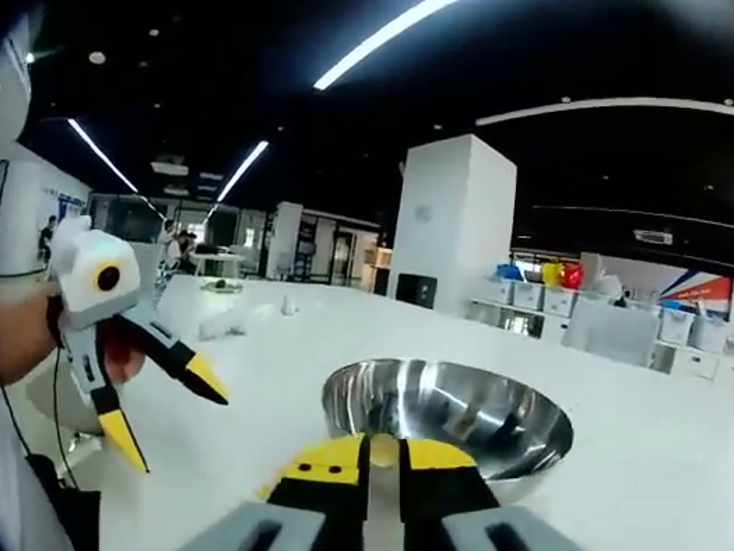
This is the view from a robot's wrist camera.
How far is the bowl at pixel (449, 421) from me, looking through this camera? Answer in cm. Around 24.0 centimeters
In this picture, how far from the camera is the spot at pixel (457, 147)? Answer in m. Around 2.945 meters
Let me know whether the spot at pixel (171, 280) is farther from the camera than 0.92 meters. Yes
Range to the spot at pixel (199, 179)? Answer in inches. Around 211.9 inches
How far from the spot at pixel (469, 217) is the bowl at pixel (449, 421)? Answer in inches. Around 111.6 inches
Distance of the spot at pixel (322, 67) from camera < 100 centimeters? No
